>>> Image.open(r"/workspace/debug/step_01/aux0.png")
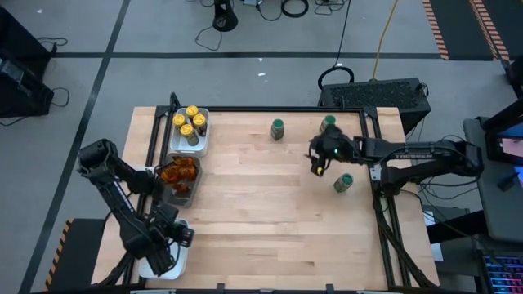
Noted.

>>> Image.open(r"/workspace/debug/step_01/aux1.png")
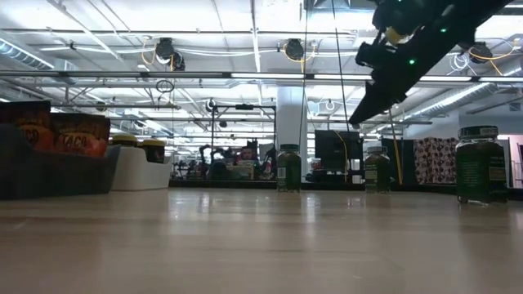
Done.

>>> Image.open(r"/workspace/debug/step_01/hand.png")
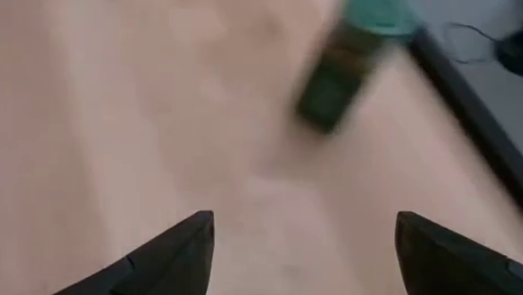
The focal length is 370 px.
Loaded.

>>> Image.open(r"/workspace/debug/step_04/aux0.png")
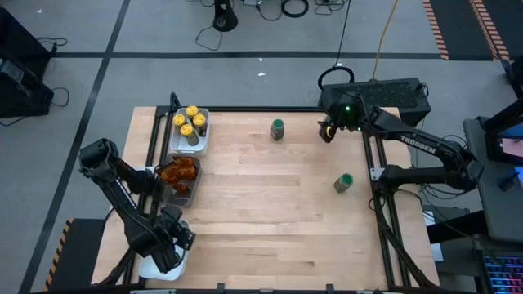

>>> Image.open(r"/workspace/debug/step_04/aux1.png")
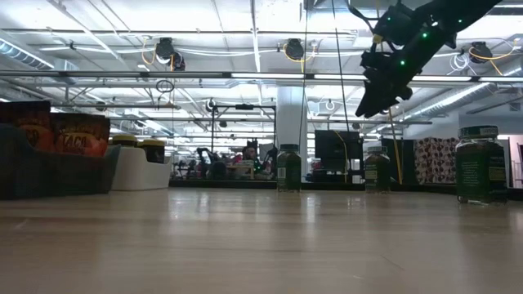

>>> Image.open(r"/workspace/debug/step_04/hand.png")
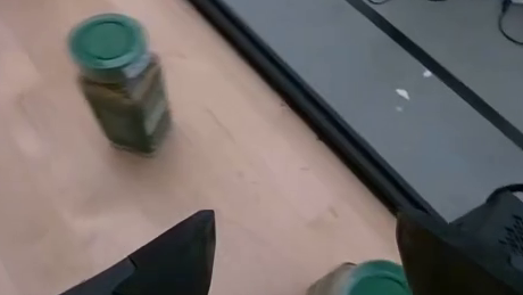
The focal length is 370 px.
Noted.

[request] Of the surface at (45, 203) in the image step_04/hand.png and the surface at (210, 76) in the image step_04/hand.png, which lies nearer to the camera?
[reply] the surface at (45, 203) in the image step_04/hand.png
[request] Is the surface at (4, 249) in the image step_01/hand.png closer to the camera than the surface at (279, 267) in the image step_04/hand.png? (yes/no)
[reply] yes
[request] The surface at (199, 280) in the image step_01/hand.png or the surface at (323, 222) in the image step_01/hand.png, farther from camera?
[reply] the surface at (323, 222) in the image step_01/hand.png
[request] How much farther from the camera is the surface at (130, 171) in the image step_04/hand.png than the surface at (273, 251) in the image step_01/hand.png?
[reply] 0.056 m
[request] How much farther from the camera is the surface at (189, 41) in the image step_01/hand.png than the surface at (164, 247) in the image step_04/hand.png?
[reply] 0.237 m
